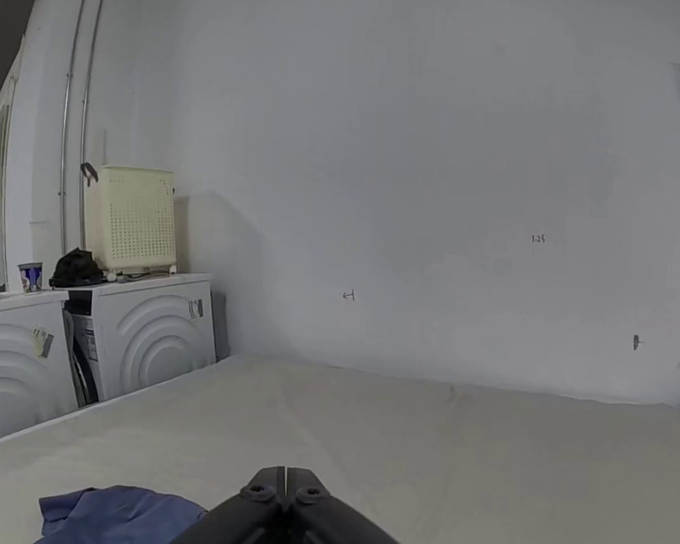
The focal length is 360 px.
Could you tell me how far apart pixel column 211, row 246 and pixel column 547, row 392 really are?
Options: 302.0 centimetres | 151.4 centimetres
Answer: 151.4 centimetres
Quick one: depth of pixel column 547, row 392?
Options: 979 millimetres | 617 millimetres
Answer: 979 millimetres
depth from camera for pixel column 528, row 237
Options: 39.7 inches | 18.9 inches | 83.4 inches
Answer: 39.7 inches
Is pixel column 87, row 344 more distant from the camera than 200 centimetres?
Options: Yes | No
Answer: No
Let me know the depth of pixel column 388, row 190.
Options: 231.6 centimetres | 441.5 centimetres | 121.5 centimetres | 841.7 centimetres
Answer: 121.5 centimetres
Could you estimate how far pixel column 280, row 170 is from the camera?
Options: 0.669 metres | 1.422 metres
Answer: 1.422 metres
